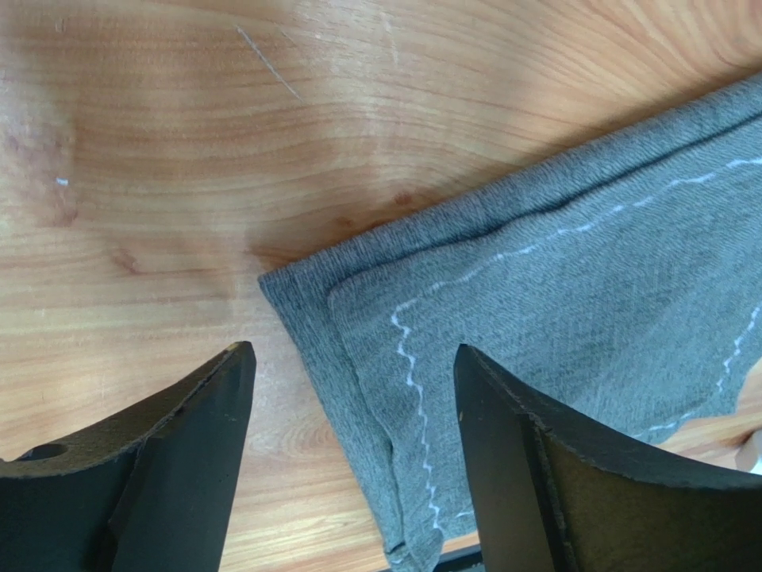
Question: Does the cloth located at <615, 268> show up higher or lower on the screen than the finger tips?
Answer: higher

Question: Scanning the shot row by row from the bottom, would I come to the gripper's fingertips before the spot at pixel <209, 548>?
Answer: no

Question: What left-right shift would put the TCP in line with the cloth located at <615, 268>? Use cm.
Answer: right: 10.2 centimetres

